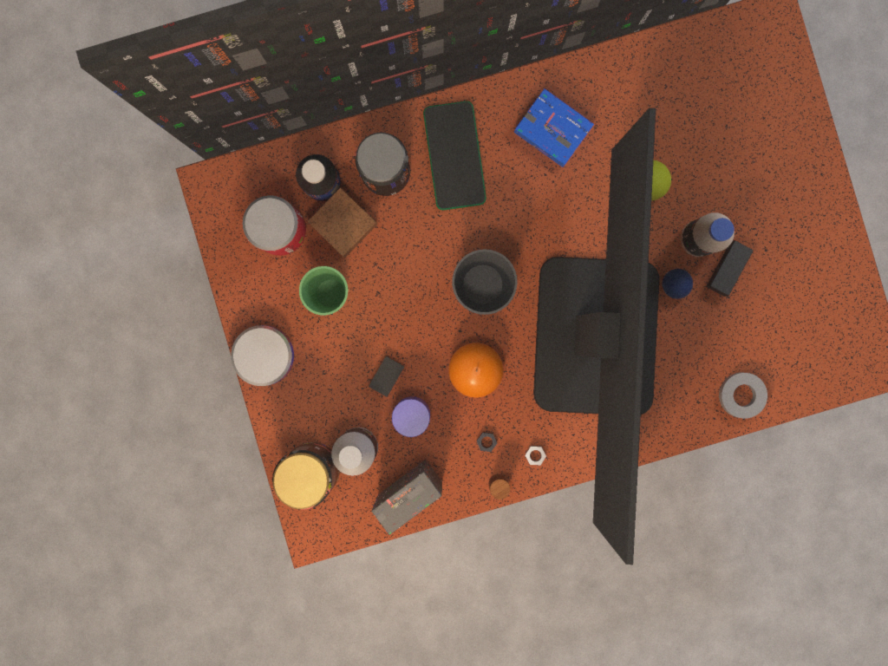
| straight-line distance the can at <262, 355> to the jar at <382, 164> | 0.3 metres |
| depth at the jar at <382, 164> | 1.6 metres |
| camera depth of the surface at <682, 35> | 1.8 metres |
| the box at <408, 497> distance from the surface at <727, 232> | 0.5 metres |
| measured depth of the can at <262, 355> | 1.8 metres |
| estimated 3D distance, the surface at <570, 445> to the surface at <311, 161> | 0.5 metres |
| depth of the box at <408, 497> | 1.6 metres |
